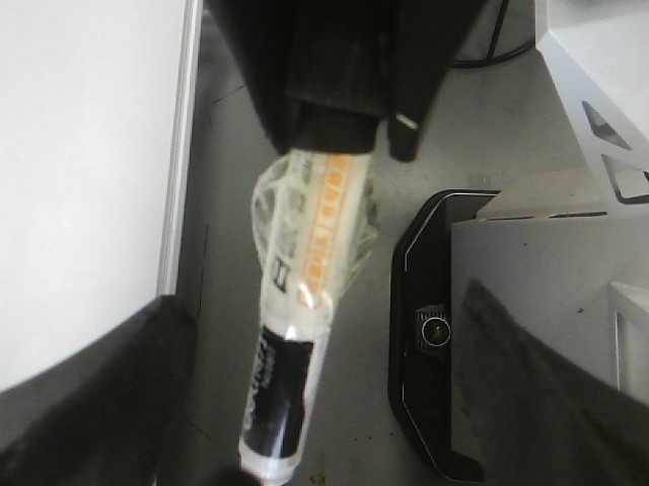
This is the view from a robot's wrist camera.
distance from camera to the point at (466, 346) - 0.112 m
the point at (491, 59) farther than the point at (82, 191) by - 0.775 m
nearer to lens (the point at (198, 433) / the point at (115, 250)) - the point at (115, 250)
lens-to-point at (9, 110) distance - 0.306 m
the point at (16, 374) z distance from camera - 0.305 m
